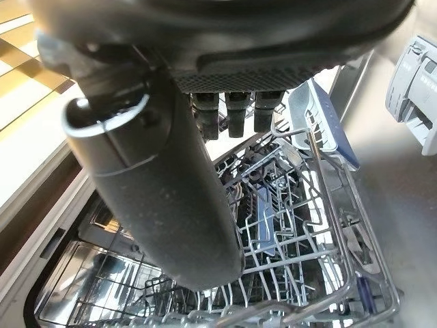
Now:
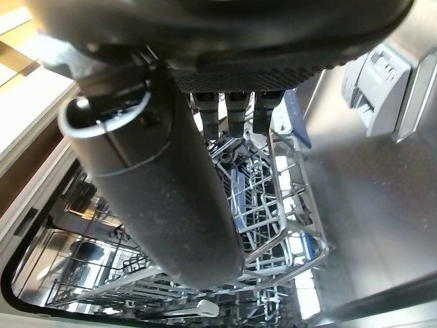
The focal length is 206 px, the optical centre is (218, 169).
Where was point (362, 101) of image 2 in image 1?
[414, 114]
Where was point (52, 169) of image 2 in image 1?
[80, 188]
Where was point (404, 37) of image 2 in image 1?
out of view
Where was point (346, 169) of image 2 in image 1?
[393, 190]
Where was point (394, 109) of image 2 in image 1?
out of view
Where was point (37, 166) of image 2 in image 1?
[65, 185]
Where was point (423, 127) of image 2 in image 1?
out of view
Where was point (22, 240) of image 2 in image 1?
[47, 262]
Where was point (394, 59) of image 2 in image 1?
out of view
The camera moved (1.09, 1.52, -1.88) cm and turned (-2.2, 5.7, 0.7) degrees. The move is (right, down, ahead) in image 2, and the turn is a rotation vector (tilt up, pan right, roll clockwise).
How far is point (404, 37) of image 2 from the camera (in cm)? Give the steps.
Match in image 1: out of view, so can't triangulate
Estimated depth ~ 23.2 cm
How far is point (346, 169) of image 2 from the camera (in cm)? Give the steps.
Match in image 1: (393, 190)
Lens distortion: small
With the camera's turn undone = (393, 190) rotated by (2.2, -5.7, -0.7) degrees = (360, 179)
Shift in x = 360 - 346 = 14 px
Pixels from centre = 360 - 218 = 142 px
Depth = (focal length * move right - pixels from centre * move ahead) / shift = (206 * 1.09 - 142 * (-1.88)) / 14 = (224.54 - (-266.96)) / 14 = 491.5 / 14 = 35.1 cm
